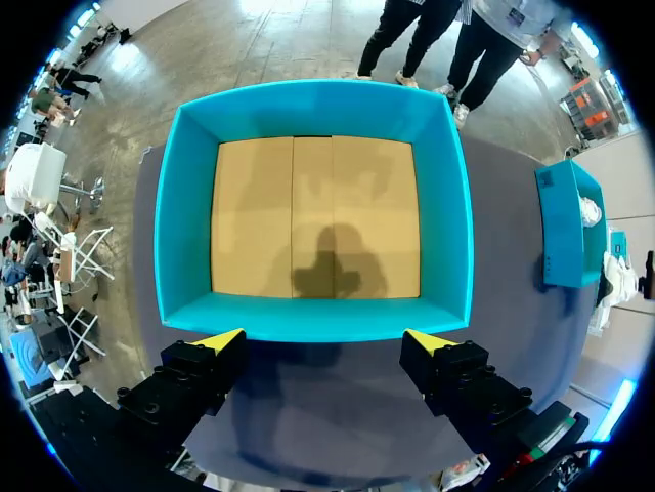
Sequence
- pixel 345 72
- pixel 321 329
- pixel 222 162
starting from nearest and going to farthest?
pixel 321 329
pixel 222 162
pixel 345 72

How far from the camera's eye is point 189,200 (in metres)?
0.268

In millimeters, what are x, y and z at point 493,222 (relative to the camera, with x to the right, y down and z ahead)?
(347, -58, 346)

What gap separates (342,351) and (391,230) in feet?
0.719

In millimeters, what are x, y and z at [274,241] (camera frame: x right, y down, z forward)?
(-81, -15, 337)

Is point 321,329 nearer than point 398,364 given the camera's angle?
Yes

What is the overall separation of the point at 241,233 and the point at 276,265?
0.267 feet

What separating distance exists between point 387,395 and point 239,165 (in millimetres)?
507

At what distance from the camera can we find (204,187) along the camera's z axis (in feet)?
1.006

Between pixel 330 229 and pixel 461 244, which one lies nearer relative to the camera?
pixel 461 244

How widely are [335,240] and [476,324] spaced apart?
1.103 ft

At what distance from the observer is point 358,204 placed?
33.8 centimetres

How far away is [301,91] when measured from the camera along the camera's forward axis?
0.221 m

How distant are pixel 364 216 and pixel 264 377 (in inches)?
13.32

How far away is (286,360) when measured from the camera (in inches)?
13.48

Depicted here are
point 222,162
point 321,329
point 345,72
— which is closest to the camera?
point 321,329

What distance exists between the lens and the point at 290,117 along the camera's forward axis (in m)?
0.280

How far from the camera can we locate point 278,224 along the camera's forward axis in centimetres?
33.7

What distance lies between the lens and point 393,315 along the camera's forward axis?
25.4cm

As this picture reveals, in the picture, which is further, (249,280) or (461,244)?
(249,280)

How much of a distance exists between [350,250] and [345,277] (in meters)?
0.043

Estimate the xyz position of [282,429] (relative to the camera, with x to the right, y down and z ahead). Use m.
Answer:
(-0.092, 0.384, 0.342)

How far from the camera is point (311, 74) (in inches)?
43.98
